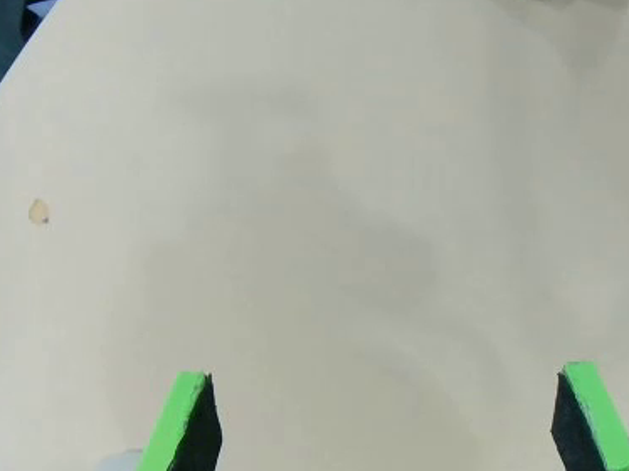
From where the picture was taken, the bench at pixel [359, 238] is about 34.1 centimetres away.
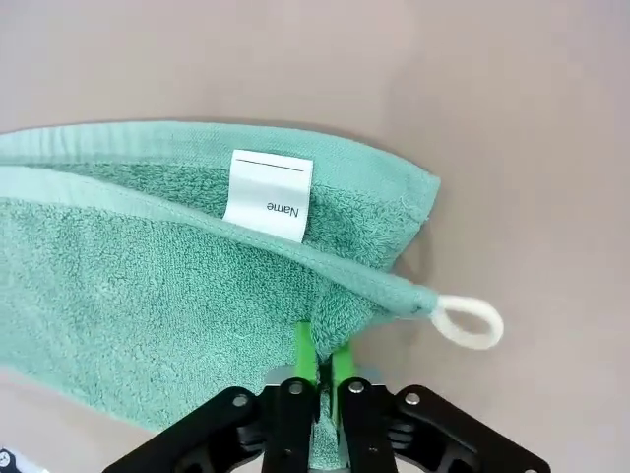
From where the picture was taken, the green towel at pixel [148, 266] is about 14.1 centimetres away.
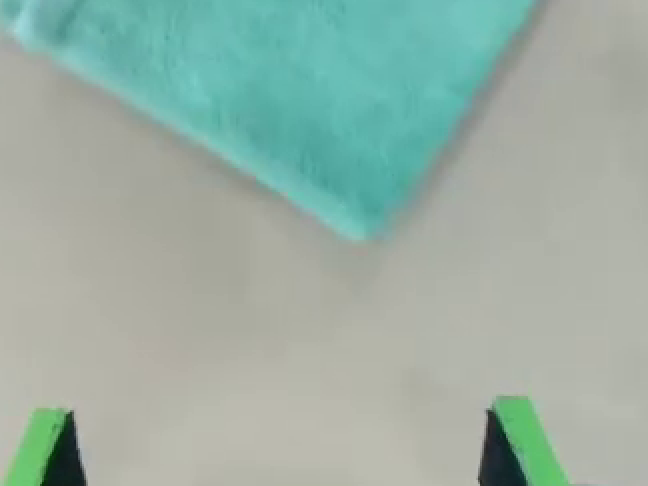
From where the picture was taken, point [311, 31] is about 26.1 centimetres away.
